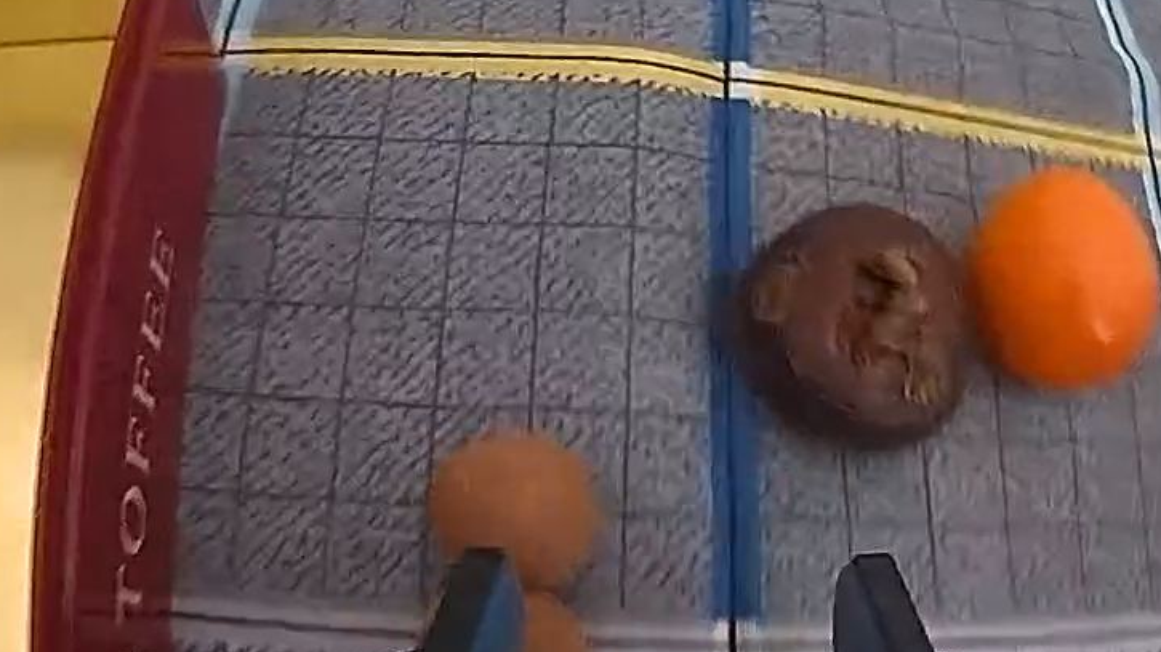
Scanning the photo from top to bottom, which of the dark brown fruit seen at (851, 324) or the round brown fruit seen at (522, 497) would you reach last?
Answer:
the round brown fruit
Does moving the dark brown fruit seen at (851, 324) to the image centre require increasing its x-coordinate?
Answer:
no
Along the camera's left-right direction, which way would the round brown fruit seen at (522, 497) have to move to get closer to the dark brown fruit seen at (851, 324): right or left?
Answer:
right
